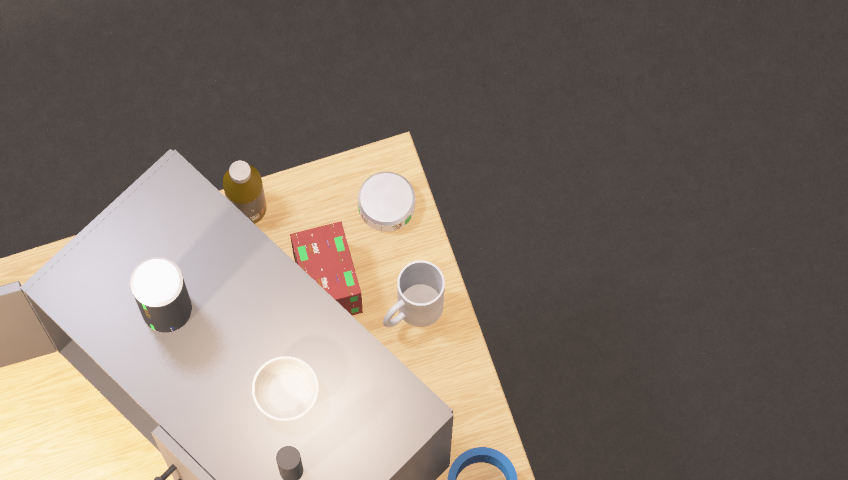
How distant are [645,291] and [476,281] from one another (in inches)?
12.61

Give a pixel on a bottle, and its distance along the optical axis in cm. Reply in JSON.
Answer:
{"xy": [245, 190], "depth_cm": 298.2}

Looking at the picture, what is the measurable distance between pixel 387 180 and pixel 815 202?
1239 millimetres

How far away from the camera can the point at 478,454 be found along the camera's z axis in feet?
9.632

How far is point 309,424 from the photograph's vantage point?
8.838 ft

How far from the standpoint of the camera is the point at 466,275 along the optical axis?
397.1cm

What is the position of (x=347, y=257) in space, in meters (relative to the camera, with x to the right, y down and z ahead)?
(-0.109, 0.025, 2.979)

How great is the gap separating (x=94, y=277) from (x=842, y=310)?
1714 mm

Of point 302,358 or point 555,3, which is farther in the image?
point 555,3

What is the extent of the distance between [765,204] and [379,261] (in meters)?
1.192

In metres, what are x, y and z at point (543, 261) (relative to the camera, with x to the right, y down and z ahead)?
(0.227, 0.041, 3.981)

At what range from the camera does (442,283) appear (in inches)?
116.72

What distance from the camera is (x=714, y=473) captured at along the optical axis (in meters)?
3.849

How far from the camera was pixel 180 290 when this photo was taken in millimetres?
2627

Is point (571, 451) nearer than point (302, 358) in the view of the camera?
No

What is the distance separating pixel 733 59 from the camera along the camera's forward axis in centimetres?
412.0

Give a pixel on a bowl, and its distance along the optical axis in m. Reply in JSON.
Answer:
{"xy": [285, 388], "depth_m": 2.705}

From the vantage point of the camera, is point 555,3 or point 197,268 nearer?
point 197,268

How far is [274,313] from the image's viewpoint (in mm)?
2742
